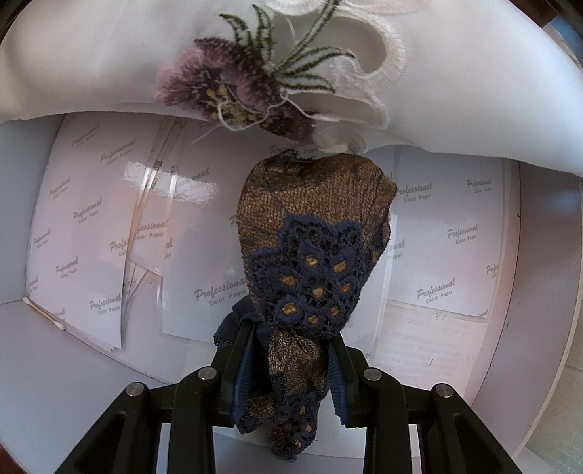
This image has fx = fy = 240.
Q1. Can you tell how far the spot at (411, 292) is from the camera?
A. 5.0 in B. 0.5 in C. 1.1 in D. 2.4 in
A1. A. 5.0 in

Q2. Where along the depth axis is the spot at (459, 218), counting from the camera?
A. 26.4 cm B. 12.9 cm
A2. B. 12.9 cm

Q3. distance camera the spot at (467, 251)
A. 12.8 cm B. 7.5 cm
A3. A. 12.8 cm

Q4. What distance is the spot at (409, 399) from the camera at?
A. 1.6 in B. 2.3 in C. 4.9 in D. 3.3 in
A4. B. 2.3 in

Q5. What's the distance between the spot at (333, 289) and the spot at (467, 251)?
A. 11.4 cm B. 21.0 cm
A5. A. 11.4 cm

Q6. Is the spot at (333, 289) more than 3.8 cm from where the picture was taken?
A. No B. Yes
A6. B. Yes

